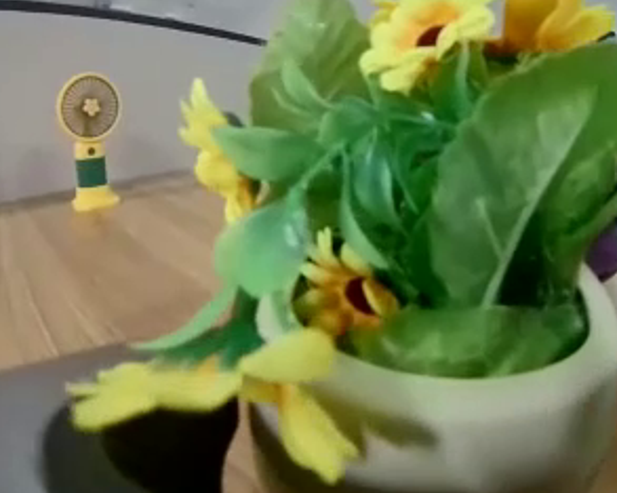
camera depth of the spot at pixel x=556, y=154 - 5.7 cm.
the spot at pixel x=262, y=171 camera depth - 10.5 cm.
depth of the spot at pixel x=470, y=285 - 7.7 cm.
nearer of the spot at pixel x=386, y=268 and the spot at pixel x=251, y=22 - The spot at pixel x=386, y=268.
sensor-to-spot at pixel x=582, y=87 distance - 5.0 cm.
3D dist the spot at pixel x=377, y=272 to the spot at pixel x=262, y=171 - 4.8 cm.
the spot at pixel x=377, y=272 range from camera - 9.1 cm.
